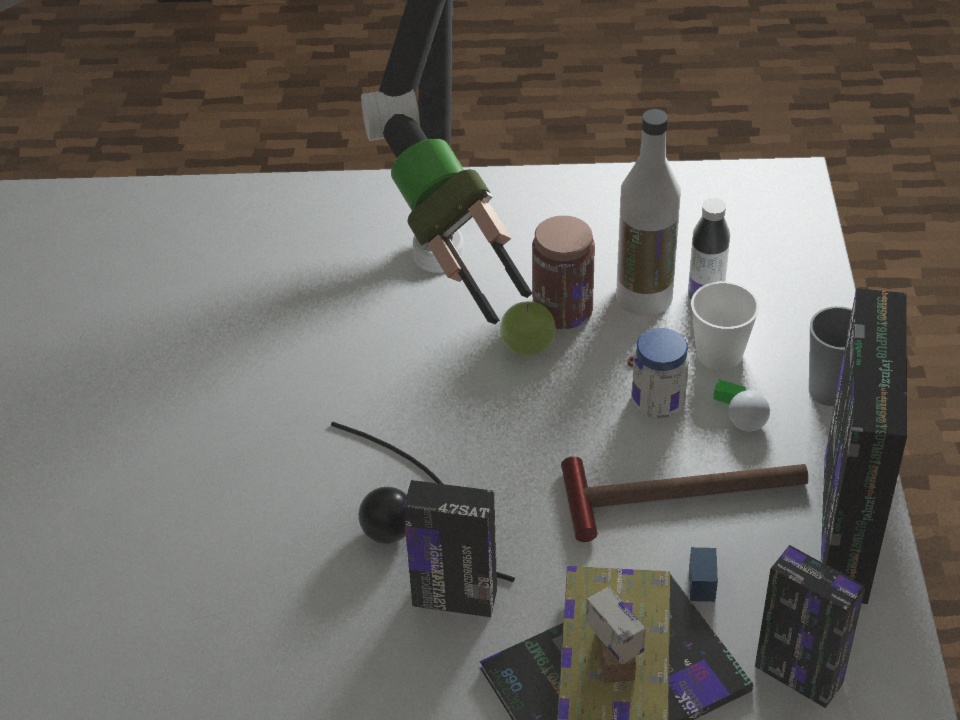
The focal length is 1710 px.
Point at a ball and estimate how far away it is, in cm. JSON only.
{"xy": [749, 410], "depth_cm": 207.1}
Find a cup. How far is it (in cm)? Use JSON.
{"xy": [723, 323], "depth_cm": 220.1}
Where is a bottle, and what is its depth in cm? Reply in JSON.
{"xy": [709, 246], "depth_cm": 218.5}
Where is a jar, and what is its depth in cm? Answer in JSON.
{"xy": [564, 269], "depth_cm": 215.2}
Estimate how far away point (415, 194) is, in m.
1.848
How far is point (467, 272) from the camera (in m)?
1.843
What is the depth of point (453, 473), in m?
2.072
